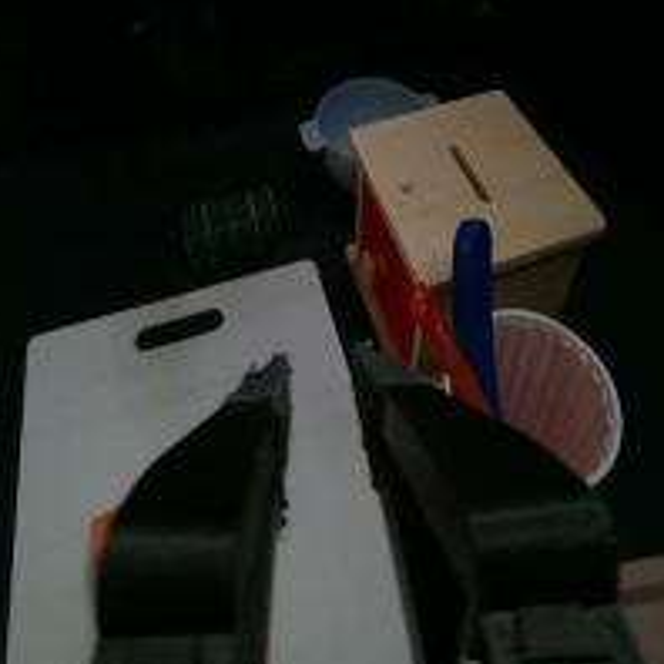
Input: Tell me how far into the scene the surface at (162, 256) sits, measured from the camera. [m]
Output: 0.549 meters
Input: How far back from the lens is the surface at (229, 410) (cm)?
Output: 10.7 centimeters
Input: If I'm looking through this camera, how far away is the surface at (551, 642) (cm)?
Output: 7.1 centimeters
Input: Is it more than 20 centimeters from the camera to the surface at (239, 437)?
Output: No
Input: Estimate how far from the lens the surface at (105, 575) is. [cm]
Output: 6.9 centimeters
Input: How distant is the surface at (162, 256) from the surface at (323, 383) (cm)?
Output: 21.6 centimeters
